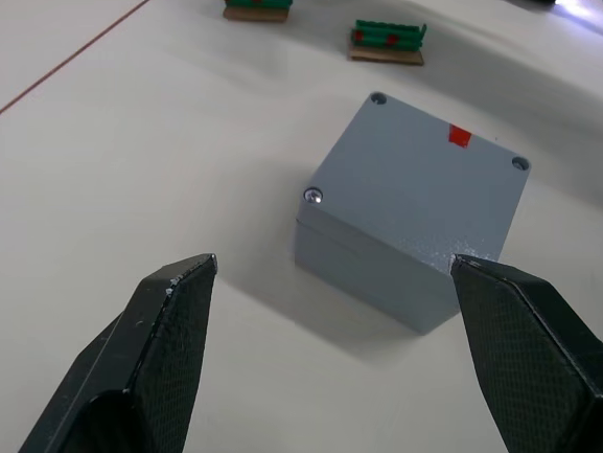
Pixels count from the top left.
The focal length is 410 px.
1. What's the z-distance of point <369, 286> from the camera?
17.9 cm
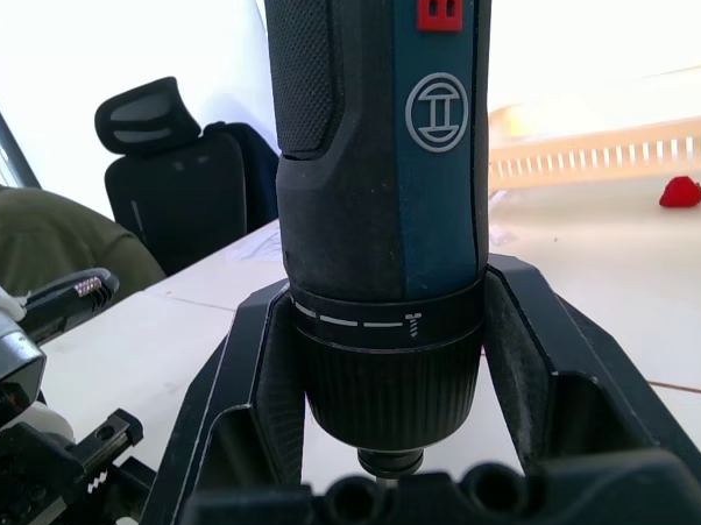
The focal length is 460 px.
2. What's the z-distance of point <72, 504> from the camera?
15.7 cm
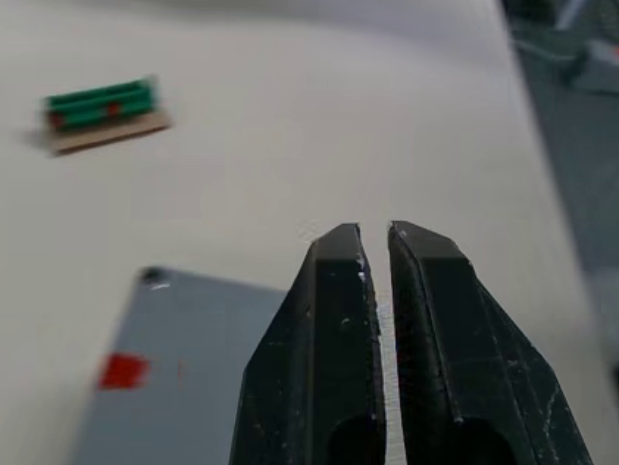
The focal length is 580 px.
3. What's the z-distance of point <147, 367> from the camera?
15.7 cm
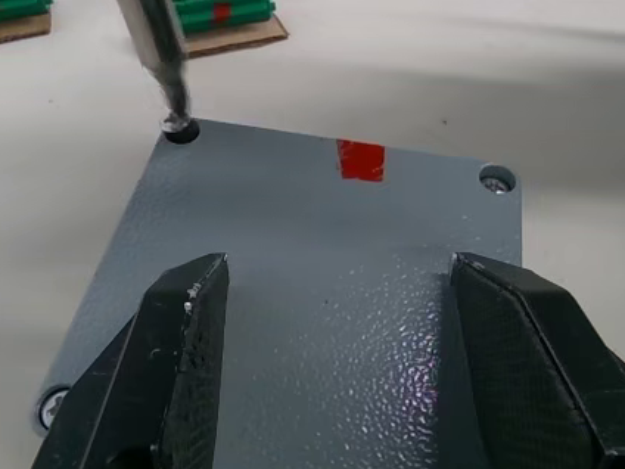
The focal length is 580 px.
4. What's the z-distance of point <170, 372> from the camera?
6.3 cm
